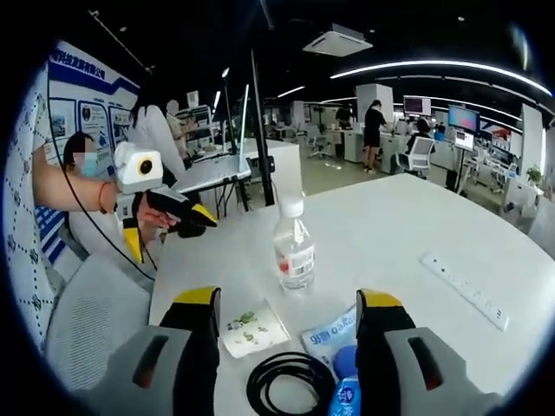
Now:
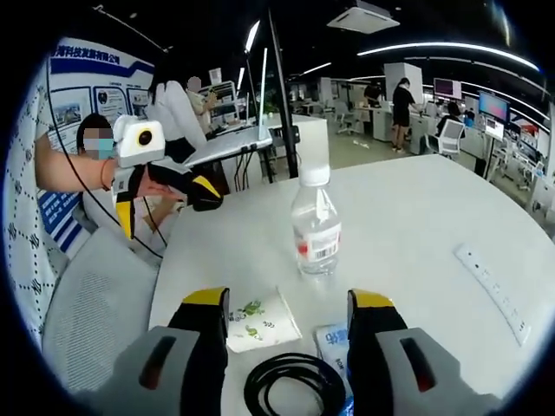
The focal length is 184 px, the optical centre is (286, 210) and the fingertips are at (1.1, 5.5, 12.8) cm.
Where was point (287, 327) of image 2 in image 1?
[278, 331]
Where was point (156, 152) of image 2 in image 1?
[155, 181]
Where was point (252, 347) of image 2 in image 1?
[250, 351]
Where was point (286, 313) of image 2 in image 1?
[276, 320]
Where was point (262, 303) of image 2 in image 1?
[255, 313]
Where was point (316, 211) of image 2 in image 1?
[294, 236]
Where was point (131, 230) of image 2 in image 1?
[141, 255]
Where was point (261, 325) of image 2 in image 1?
[256, 331]
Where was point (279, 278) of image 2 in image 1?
[266, 293]
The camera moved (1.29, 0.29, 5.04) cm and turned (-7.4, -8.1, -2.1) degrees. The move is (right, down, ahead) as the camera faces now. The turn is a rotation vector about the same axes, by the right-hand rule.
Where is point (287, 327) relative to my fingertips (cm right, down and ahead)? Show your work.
Same point in image 1: (278, 331)
Lens distortion: too large to triangulate
Estimated depth ≈ 15.8 cm
Right of the camera ≈ 0.1 cm
Down from the camera ≈ 11.8 cm
From the fingertips = (right, down, depth) − fingertips = (0.1, 11.8, 15.8) − (1.1, 5.5, 12.8) = (-1.0, 6.3, 3.0) cm
If I closed now, would that point be between the fingertips? no
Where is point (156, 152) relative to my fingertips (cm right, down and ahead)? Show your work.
Same point in image 1: (155, 181)
Lens distortion: noticeable, but triangulation still works here
Without the rotation = (155, 181) rotated by (7.4, 8.1, 2.1) degrees = (189, 155)
Disparity in x = 189 − 156 = 33 px
Pixels from centre = 189 − 286 = -97 px
Depth = (focal length × move right − pixels from centre × move ahead) ÷ disparity = (184 × 1.29 − (-97) × 5.04) ÷ 33 = (237.36 − (-488.88)) ÷ 33 = 726.24 ÷ 33 = 22.0 cm
Right of the camera ≈ -20.0 cm
Down from the camera ≈ -8.9 cm
From the fingertips = (right, down, depth) − fingertips = (-20.0, -8.9, 22.0) − (1.1, 5.5, 12.8) = (-21.1, -14.4, 9.2) cm
If I closed now, would that point be between the fingertips? no
